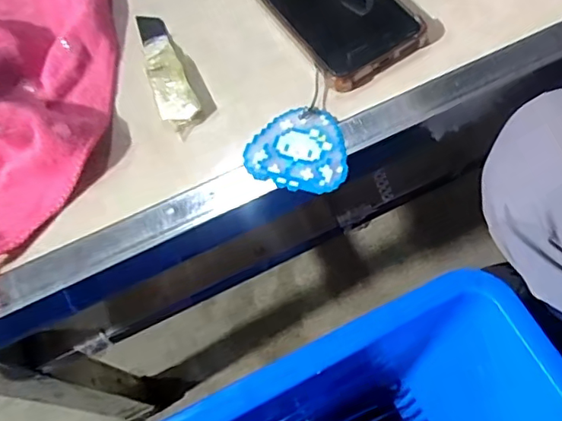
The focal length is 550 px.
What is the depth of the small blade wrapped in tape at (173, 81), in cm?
37.3
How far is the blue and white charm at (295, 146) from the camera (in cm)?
34.1
